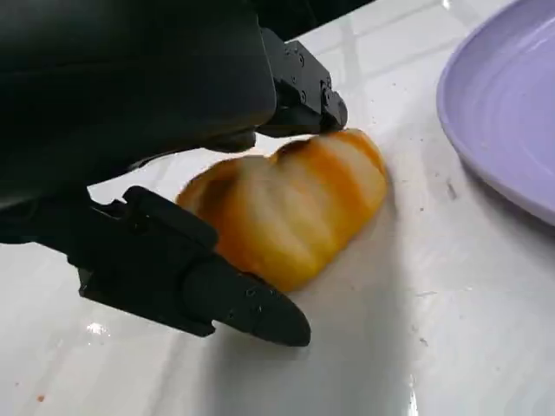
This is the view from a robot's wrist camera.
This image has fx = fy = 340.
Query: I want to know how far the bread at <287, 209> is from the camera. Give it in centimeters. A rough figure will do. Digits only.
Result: 13
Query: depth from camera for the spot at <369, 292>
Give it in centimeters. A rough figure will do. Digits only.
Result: 13
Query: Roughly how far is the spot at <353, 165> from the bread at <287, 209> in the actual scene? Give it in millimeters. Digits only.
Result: 36
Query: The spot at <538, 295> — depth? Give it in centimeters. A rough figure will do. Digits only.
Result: 11
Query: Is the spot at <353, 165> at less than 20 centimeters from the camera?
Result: yep
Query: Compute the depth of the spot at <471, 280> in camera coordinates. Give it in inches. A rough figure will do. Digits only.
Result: 5
